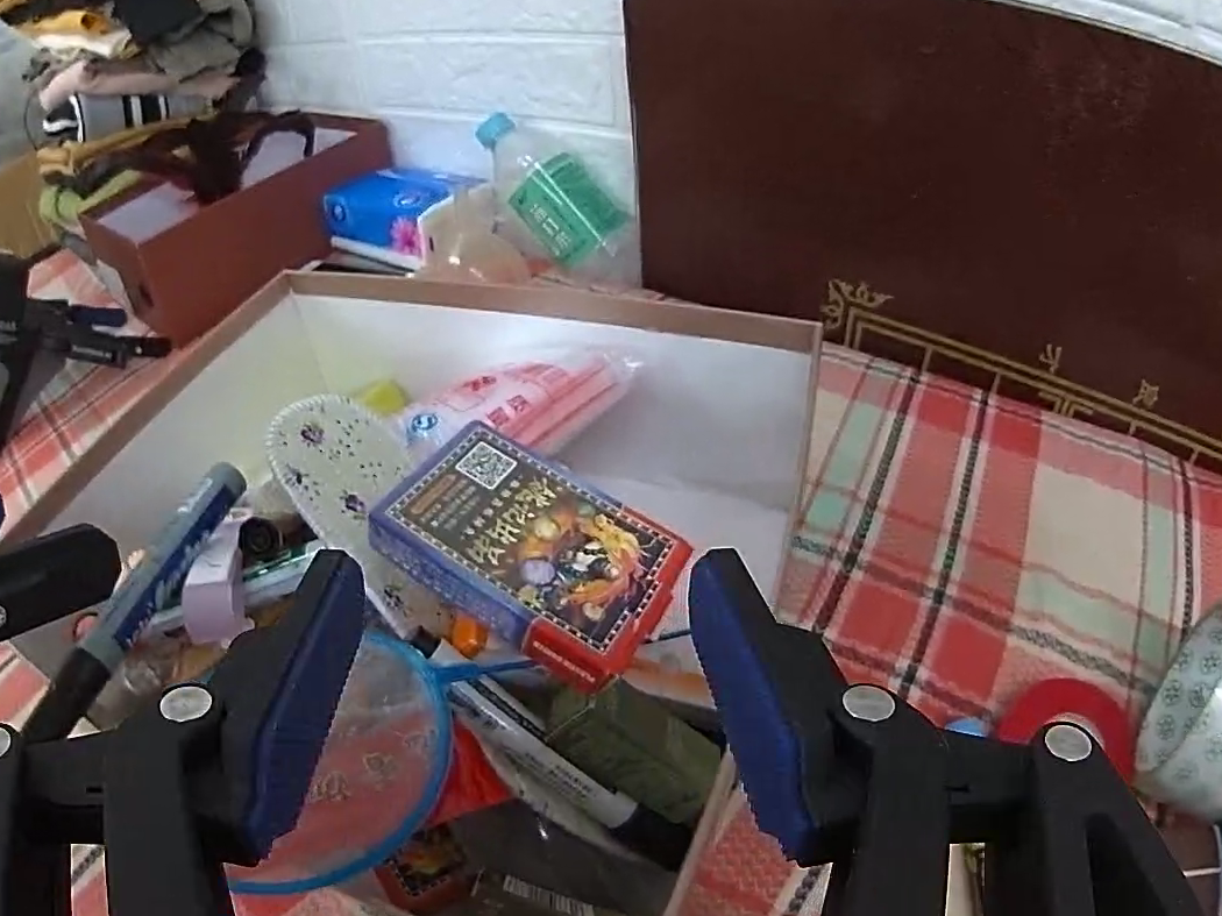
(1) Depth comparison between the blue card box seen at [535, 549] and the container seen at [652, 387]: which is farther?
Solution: the container
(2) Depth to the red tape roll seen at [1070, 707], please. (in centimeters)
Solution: 21.8 centimeters
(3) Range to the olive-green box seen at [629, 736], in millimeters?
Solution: 199 millimeters
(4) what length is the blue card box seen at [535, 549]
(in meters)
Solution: 0.092 meters
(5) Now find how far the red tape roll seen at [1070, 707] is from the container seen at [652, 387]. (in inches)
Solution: 9.8 inches
